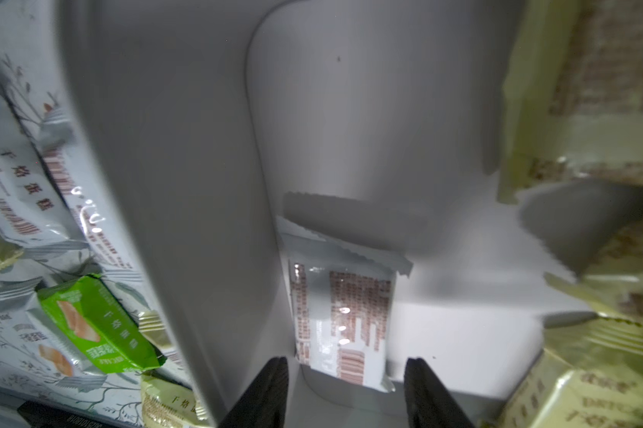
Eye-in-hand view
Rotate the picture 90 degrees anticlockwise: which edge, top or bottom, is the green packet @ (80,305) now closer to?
bottom
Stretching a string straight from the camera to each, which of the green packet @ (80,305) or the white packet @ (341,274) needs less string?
the white packet
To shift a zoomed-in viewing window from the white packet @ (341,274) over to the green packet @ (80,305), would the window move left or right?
left
